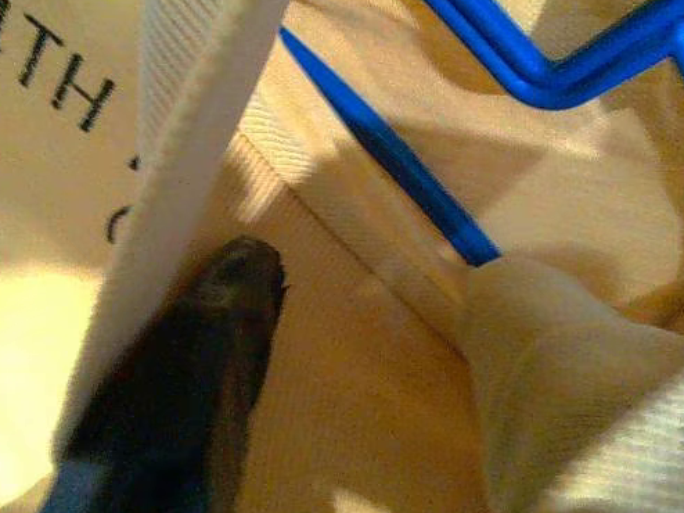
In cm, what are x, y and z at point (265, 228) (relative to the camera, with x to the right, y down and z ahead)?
(-1.5, -0.6, 11.1)

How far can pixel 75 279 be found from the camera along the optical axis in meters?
0.098

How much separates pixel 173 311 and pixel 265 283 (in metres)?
0.013

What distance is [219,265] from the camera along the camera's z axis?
8.2 centimetres

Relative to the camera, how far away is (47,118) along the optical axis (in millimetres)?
95

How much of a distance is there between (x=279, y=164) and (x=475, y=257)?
6.0 centimetres

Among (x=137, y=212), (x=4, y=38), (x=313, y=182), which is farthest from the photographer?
(x=313, y=182)

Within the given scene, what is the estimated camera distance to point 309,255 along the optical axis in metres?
0.115

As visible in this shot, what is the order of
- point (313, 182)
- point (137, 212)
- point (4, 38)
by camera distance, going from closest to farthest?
point (137, 212) < point (4, 38) < point (313, 182)

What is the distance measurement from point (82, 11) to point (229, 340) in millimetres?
67

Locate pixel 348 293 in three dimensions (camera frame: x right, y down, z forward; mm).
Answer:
(1, 8, 119)

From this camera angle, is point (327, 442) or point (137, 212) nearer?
point (137, 212)

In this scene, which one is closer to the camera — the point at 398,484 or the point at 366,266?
the point at 398,484

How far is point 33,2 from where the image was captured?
0.306ft

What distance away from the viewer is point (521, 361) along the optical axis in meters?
0.082

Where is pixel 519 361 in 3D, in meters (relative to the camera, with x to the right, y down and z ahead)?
(0.026, 0.015, 0.083)

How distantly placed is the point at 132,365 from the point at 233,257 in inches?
0.96

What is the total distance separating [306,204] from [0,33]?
0.209 ft

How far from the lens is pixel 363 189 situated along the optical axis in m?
0.122

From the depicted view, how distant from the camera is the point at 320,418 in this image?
97 millimetres

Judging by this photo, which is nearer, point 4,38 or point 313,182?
point 4,38

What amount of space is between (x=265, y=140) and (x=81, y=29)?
4.4 cm

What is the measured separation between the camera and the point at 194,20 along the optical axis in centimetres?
6.1
